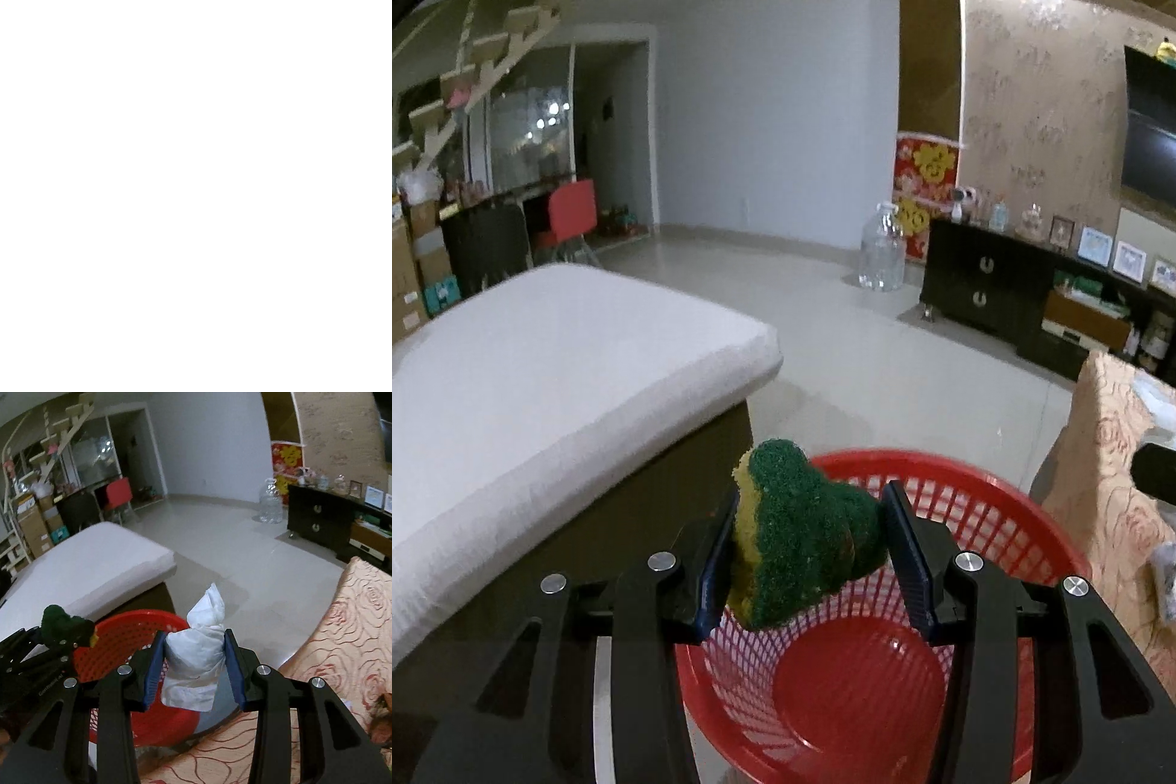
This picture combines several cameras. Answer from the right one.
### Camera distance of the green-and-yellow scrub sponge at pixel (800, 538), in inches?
3.2 inches.

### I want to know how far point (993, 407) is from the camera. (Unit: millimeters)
984 millimeters.

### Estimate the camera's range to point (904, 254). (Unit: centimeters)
169.1 centimeters.

